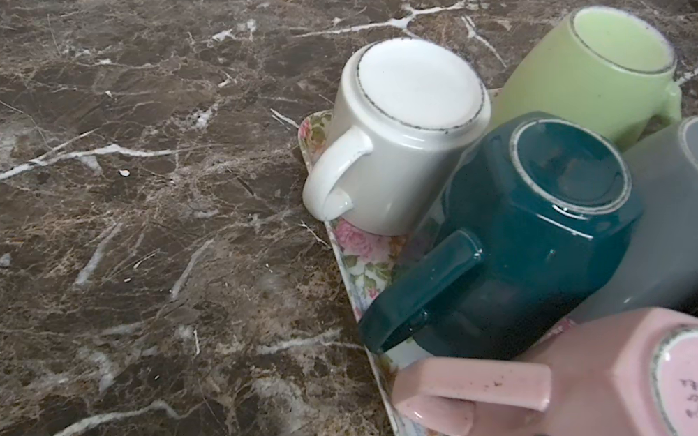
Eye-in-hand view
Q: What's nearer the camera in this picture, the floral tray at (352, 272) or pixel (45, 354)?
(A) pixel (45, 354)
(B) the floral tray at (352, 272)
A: A
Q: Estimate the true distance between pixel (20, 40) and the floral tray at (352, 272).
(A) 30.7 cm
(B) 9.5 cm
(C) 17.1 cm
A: A
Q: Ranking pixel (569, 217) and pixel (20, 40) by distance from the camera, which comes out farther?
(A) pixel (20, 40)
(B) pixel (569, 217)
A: A
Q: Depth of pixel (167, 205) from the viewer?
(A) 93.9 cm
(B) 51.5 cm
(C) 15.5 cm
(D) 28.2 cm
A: D
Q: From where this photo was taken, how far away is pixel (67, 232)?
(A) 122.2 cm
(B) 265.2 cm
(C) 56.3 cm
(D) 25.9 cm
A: D
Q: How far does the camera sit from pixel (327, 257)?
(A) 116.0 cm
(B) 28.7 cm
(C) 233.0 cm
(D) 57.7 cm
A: B
